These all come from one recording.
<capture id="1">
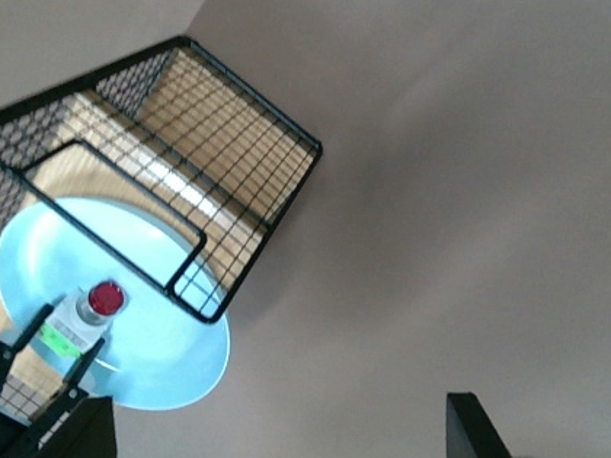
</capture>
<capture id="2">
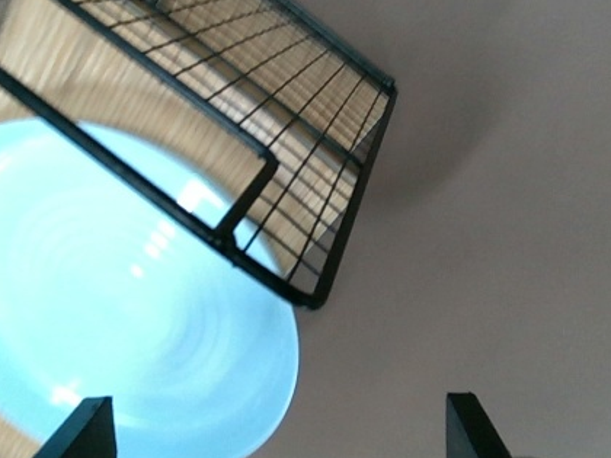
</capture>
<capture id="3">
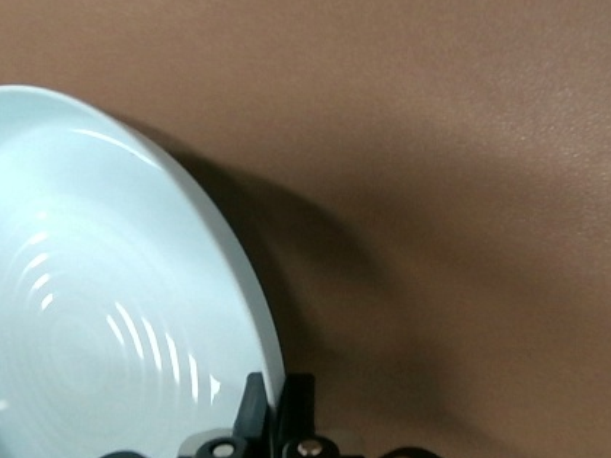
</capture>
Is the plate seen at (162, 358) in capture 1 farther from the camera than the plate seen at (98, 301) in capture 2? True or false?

true

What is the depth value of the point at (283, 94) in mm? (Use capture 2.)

228 millimetres

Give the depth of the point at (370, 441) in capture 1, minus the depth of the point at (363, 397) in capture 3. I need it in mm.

479 millimetres

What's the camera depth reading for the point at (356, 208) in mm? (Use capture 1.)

523 millimetres

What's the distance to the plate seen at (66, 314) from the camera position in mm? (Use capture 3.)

208 millimetres

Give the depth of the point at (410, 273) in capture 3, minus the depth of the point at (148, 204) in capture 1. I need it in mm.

-188 millimetres

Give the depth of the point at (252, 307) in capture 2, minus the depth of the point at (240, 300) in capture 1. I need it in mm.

-375 millimetres

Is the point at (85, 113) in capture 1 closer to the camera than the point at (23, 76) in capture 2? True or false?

false

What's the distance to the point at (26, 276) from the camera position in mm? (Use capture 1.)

423 millimetres

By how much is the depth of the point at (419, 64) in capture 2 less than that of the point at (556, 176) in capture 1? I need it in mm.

111 millimetres

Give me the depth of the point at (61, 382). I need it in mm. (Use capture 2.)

288 millimetres

